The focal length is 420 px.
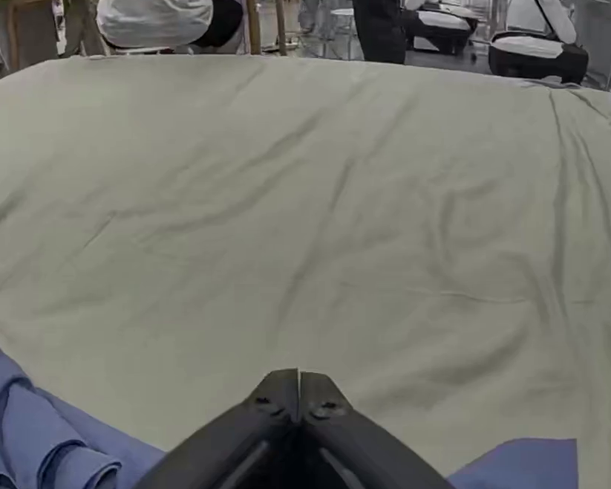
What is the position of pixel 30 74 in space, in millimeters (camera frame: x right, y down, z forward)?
(-815, -474, 1002)

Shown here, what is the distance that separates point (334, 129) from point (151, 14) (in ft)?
3.49

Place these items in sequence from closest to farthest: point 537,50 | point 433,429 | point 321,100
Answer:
point 433,429, point 321,100, point 537,50

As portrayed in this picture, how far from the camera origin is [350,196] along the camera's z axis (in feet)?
1.47

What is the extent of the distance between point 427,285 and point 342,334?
0.09 m

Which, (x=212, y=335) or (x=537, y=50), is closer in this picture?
(x=212, y=335)

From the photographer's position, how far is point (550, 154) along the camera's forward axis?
21.56 inches

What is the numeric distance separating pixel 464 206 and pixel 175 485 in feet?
1.39

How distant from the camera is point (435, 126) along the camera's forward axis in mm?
625

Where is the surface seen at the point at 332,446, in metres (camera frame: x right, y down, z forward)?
(0.005, 0.041, 0.081)

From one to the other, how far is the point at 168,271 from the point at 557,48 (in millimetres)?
2944

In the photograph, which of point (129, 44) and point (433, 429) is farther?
point (129, 44)

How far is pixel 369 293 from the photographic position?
1.090 ft

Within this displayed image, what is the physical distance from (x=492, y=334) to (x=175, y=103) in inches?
25.34

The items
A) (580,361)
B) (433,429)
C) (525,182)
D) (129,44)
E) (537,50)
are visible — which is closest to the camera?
(433,429)

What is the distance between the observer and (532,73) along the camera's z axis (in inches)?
94.60

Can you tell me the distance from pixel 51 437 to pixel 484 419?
0.25m

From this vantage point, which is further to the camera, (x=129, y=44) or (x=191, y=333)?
(x=129, y=44)

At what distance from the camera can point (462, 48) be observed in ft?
10.65

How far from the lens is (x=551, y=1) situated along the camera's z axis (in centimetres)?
222.2

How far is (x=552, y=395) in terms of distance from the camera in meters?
0.25

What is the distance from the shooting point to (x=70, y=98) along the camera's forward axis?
0.77m

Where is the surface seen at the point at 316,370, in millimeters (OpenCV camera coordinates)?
(7, 84, 274)
